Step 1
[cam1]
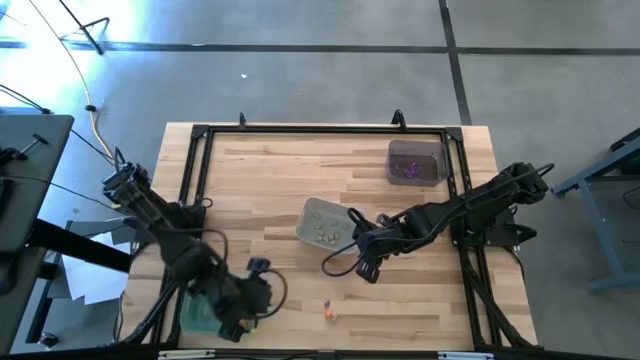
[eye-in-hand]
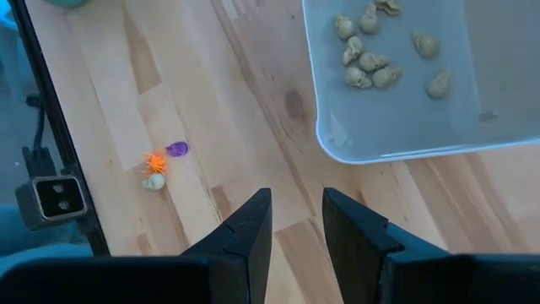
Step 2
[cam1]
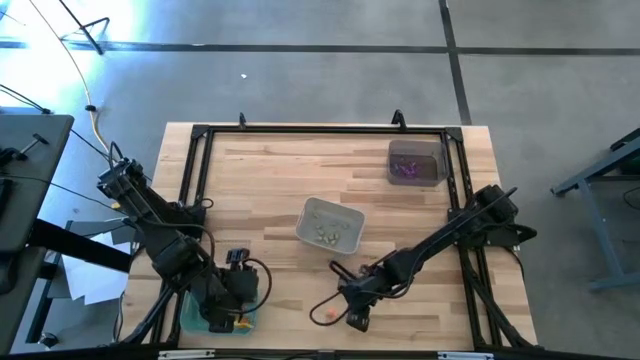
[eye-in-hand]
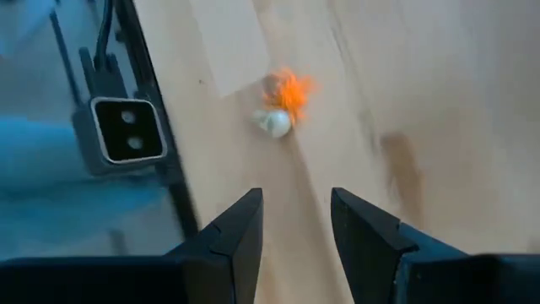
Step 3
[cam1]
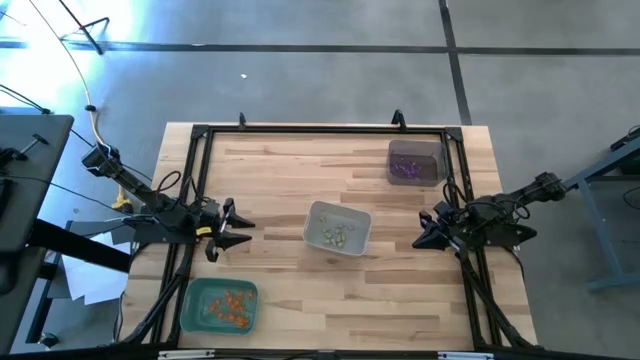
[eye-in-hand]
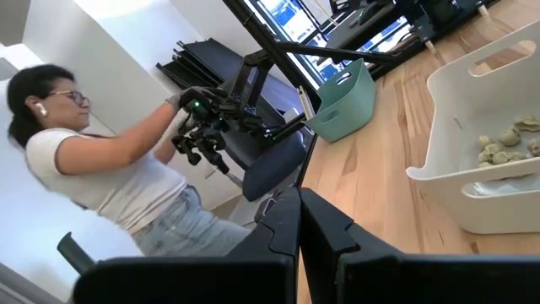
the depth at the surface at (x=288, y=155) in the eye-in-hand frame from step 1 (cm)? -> about 25.9 cm
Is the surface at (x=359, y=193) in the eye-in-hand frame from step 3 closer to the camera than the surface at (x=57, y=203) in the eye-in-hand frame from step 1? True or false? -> false
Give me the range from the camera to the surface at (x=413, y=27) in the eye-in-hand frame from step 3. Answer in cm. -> about 68.6 cm
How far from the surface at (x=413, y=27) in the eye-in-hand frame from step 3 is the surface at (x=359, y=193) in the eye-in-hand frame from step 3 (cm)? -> about 51.9 cm
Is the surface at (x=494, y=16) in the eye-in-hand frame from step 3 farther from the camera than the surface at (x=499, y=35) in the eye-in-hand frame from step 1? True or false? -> true
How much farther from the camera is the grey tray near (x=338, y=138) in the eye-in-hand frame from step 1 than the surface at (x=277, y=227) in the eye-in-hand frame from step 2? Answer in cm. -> 7.0 cm
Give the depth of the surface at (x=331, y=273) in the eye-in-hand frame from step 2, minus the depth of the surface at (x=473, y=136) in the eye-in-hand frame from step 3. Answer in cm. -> -16.1 cm
